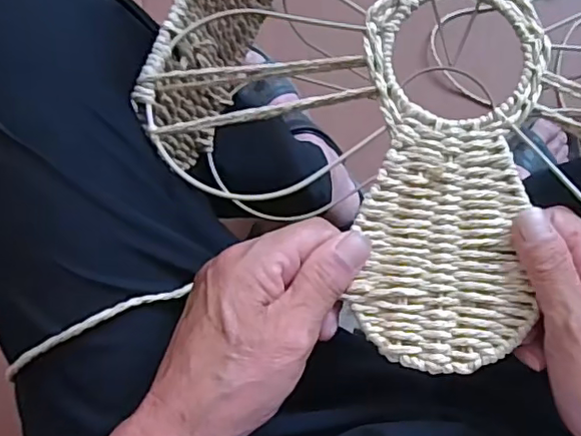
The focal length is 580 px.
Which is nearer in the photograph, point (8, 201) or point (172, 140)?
point (8, 201)

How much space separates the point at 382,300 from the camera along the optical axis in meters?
0.320

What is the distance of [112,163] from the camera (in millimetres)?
334

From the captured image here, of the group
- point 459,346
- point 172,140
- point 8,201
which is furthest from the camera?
point 172,140

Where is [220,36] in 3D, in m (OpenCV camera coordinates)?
(-0.043, -0.125, 0.430)

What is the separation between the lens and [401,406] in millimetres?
340

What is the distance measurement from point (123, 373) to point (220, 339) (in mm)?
89

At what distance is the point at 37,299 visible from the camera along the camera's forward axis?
34.2 cm

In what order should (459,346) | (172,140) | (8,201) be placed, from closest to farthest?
1. (459,346)
2. (8,201)
3. (172,140)

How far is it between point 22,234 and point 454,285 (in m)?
0.227

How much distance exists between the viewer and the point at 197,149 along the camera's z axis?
18.01 inches

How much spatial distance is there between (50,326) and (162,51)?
16.1cm

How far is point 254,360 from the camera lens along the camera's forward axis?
0.283 metres

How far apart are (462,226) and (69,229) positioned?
20.3 cm

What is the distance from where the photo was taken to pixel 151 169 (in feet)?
1.145

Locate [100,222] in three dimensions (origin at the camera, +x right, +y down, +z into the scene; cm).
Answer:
(-9.2, 0.3, 33.2)

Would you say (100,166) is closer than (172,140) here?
Yes

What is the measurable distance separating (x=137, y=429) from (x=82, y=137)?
5.72 inches

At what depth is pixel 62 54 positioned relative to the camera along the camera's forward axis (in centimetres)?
32.7

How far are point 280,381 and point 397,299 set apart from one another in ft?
0.256

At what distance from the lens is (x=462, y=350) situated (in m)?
0.308

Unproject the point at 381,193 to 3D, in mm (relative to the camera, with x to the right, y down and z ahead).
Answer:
(53, -13, 327)
